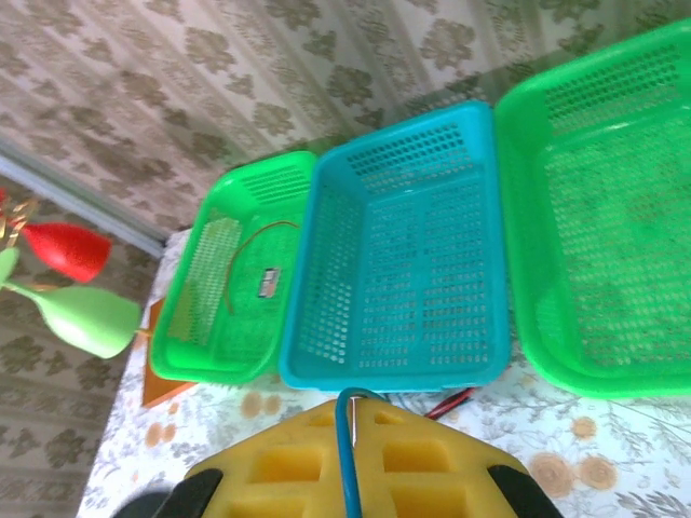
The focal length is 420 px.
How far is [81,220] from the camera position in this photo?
2.910 feet

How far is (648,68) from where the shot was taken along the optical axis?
0.467 m

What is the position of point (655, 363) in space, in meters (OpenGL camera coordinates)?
(0.291, -0.099, -0.395)

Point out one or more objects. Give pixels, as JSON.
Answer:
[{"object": "blue cable", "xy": [346, 465]}, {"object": "red cable", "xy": [239, 250]}]

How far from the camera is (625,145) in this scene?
19.81 inches

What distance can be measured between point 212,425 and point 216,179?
444 mm

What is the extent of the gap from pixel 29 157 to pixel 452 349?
0.834 metres

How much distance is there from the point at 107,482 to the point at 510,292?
2.411 ft

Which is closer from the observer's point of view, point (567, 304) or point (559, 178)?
point (567, 304)

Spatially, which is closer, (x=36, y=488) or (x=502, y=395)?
(x=502, y=395)

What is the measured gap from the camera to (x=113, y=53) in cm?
57.8

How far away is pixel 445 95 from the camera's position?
587 mm

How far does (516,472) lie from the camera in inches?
2.44

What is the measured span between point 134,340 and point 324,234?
54.7 cm

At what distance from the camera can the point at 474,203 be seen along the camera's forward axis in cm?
57.7

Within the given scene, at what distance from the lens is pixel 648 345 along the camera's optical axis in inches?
15.91

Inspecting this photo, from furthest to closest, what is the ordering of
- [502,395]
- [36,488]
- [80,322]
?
[36,488] → [80,322] → [502,395]

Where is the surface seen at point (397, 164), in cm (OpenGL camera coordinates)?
(7.2, 13.8, -61.9)
